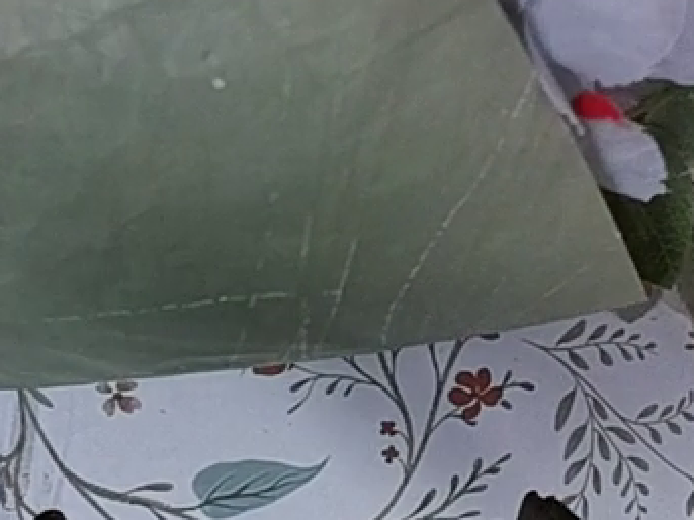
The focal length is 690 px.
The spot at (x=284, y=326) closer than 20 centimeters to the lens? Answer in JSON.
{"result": true}
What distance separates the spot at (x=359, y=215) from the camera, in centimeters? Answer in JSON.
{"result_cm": 8.8}
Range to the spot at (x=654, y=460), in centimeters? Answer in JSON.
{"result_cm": 17.4}
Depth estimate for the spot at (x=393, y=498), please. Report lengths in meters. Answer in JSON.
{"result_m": 0.166}
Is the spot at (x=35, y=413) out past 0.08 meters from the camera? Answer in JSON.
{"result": true}
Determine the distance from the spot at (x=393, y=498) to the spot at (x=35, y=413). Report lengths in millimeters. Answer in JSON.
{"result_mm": 91}
